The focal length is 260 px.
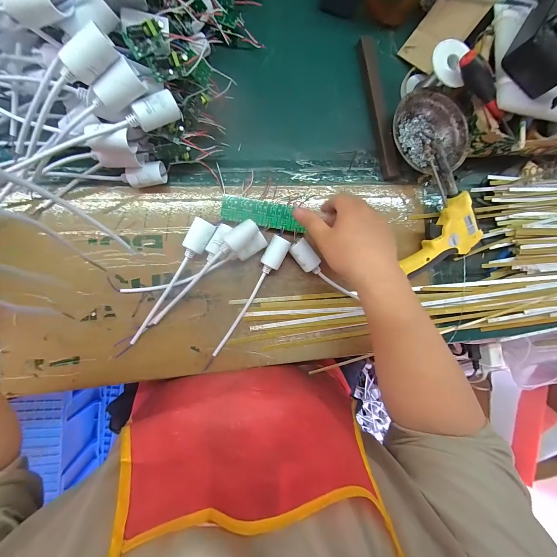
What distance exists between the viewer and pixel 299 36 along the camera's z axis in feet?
1.310

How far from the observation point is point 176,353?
1.147 feet

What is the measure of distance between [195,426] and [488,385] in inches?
33.40

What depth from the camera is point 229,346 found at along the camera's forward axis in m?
0.358

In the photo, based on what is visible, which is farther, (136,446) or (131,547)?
(136,446)

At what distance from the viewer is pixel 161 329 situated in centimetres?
34.5

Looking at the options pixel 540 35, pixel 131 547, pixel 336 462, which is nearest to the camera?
pixel 131 547

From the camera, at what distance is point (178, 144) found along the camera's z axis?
0.315 m

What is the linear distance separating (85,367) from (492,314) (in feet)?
1.936

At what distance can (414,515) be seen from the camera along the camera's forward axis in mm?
212

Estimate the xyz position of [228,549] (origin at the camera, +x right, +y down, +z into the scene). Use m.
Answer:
(-0.033, 0.181, 0.172)

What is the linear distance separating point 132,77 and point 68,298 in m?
0.270

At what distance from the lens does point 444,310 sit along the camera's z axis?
15.85 inches

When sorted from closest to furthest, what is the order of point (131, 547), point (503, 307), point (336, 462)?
point (131, 547), point (336, 462), point (503, 307)

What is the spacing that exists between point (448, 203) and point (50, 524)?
21.71 inches

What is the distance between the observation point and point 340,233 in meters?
0.289

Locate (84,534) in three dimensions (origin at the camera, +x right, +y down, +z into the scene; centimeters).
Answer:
(-13.1, 17.3, 17.5)

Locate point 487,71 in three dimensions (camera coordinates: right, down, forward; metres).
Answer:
(0.279, -0.277, 0.345)

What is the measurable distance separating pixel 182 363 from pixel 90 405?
55.9cm

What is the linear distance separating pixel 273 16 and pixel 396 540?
24.32 inches

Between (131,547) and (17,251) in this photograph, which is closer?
(131,547)

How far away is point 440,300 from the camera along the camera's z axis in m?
0.400
